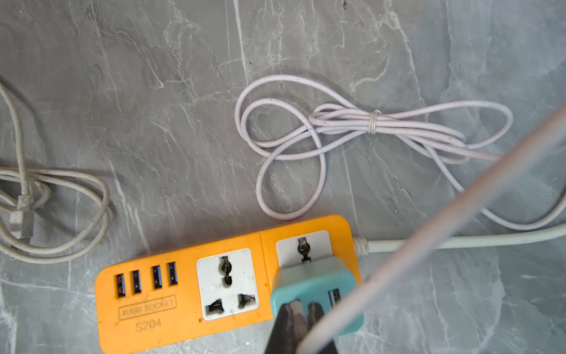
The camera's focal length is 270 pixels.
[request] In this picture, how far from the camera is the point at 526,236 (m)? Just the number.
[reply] 0.190
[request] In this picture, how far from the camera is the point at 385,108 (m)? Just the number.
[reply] 0.209
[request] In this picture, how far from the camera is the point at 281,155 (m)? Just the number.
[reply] 0.202
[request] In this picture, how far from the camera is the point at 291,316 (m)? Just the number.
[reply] 0.090
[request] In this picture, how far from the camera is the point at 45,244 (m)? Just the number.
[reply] 0.208
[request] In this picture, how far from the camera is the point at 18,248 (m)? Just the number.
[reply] 0.185
